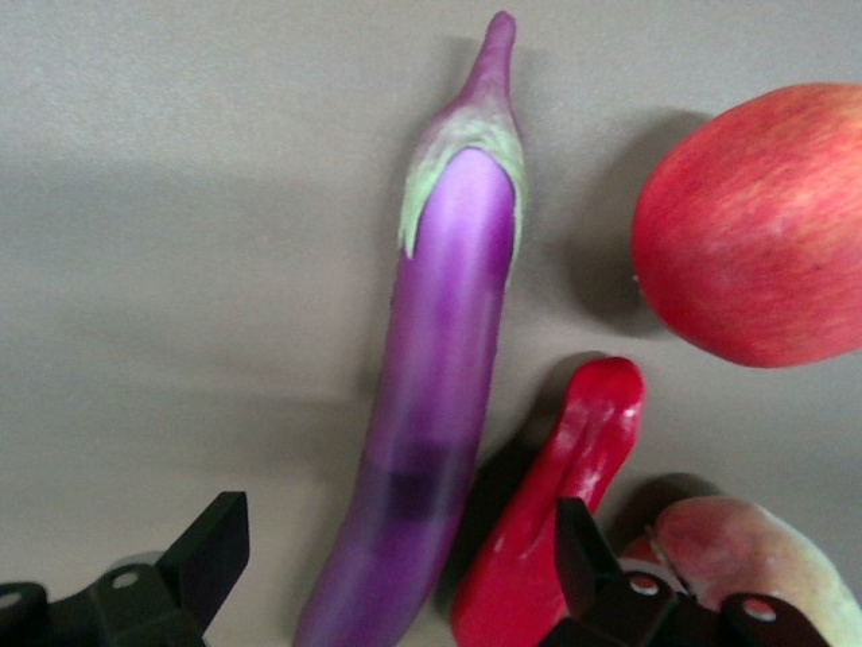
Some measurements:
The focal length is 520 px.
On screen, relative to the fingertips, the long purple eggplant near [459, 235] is higher.
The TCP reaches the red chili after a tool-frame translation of 37 millimetres right, 42 millimetres down and 23 millimetres forward.
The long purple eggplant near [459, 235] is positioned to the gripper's right.
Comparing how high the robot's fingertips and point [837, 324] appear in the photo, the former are lower.
